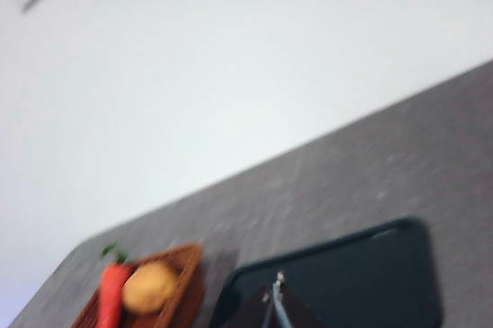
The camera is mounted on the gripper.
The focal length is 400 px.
Operator: gripper to the dark tray located at <365, 283>: go left or go right?
Robot: right
Operator: fingertips to the dark tray located at <365, 283>, forward component along the tool axis only?
Robot: roughly 9.8 inches
